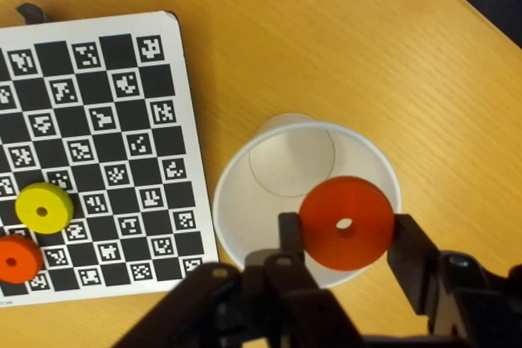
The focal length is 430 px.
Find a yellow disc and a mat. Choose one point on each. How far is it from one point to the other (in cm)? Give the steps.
Yellow disc: pixel (58, 206), depth ≈ 29.2 cm
Mat: pixel (138, 146), depth ≈ 28.8 cm
Offset across the image ≈ 7.0 cm
Depth offset = 29.2 - 28.8 = 0.4 cm
Total distance = √(offset across the image² + depth offset²) = √(7.0² + 0.4²) = 7.0 cm
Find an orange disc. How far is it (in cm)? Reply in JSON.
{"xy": [368, 222], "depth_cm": 15.6}
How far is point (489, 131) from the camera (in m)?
0.304
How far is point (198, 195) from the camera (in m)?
0.303
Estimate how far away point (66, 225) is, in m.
0.302
